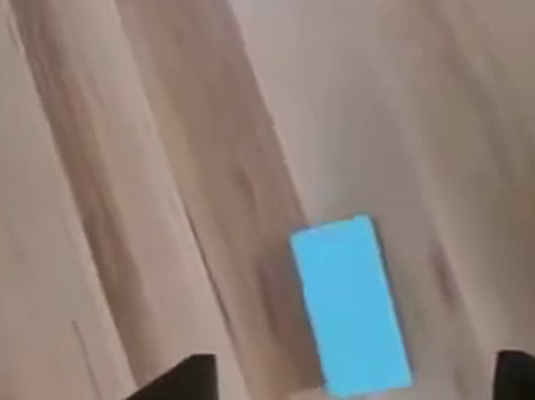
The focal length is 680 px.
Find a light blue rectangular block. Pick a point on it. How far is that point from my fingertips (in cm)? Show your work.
Where the fingertips would meet: pixel (365, 379), depth ≈ 10.9 cm
Light blue rectangular block: pixel (348, 307), depth ≈ 23.7 cm
Forward = object depth - fingertip depth = 23.7 - 10.9 = 12.8 cm
Right of the fingertips ≈ 0.7 cm
Down from the fingertips ≈ -0.4 cm
Distance = √(forward² + right² + down²) = √(12.8² + 0.7² + (-0.4)²) = 12.8 cm
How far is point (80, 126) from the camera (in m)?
0.272
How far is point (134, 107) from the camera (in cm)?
26.7
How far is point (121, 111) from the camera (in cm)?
26.8
